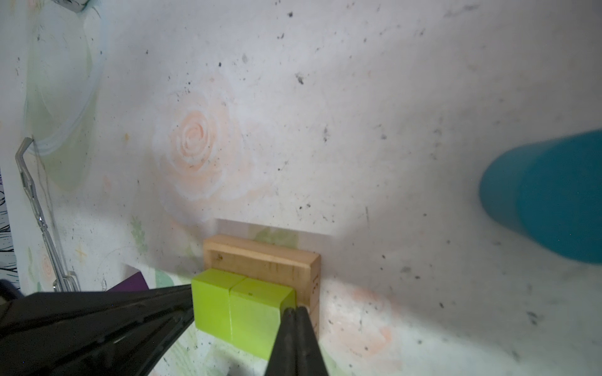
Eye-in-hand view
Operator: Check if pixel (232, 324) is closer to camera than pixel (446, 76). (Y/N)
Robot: N
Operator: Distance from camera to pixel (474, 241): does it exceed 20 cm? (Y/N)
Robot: N
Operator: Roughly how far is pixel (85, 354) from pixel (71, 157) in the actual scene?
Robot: Best guess: 25 cm.
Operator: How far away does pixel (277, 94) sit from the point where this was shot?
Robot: 12 cm.
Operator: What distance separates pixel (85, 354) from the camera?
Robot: About 9 cm from the camera.
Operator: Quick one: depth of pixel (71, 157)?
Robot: It's about 25 cm away.
